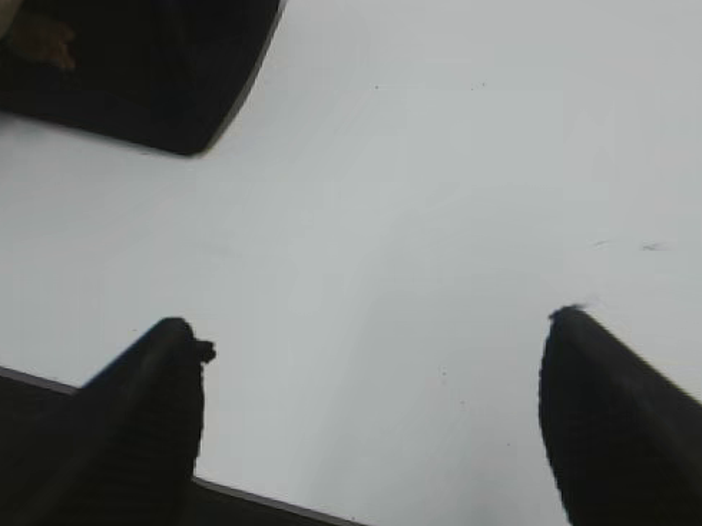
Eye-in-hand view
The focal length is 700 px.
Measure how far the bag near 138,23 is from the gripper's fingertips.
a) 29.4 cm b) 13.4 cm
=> a)
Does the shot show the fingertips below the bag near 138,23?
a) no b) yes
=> b)
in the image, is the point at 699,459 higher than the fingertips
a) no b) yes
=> a)
